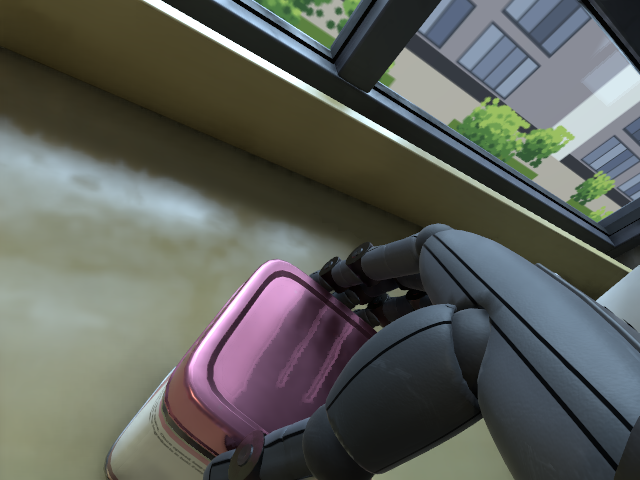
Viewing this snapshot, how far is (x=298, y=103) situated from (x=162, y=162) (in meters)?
0.136

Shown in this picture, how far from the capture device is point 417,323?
0.080 metres

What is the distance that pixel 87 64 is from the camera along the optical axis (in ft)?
1.040

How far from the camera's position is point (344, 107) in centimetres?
39.0

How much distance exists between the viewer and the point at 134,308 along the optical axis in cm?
24.0

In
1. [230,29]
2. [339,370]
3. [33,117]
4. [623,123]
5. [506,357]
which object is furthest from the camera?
[623,123]

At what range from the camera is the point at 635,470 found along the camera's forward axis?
1.69 inches

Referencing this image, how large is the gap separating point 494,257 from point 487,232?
51.5 cm

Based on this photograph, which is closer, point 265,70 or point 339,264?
point 339,264

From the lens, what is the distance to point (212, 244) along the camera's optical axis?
306 millimetres

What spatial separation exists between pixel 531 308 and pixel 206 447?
10.7 cm

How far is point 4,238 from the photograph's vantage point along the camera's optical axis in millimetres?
221

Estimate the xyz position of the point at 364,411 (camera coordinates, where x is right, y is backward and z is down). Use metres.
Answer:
(0.009, -0.079, 0.035)

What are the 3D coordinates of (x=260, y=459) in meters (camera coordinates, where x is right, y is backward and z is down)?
(-0.015, -0.099, 0.057)

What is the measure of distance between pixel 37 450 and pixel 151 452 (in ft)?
0.242

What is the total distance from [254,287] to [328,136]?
0.281m

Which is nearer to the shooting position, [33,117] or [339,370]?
[339,370]

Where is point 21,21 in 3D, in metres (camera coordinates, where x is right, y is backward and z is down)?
(-0.224, -0.288, -0.164)

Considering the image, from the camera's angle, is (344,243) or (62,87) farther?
(344,243)

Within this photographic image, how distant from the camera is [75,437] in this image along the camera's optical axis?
0.187 meters

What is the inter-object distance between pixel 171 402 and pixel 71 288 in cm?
14.5

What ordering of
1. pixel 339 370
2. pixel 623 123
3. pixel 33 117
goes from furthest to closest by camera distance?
pixel 623 123 > pixel 33 117 > pixel 339 370

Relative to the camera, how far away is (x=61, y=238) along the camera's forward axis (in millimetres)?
240
